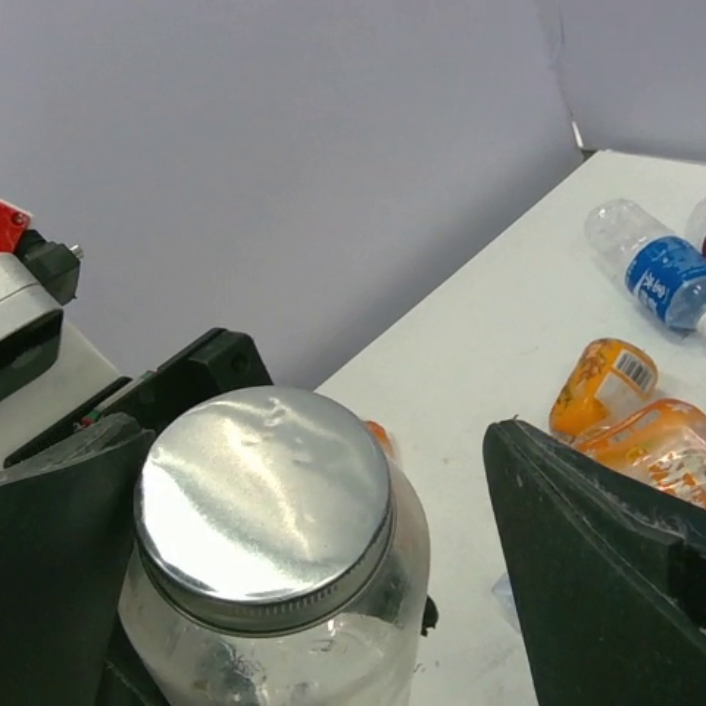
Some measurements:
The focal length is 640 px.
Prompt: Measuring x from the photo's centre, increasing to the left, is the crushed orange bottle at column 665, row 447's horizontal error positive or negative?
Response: Negative.

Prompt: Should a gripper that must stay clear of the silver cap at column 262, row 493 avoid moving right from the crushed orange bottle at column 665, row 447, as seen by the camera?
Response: No.

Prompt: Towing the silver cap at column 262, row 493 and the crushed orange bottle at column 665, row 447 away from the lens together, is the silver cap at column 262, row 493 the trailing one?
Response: Yes.

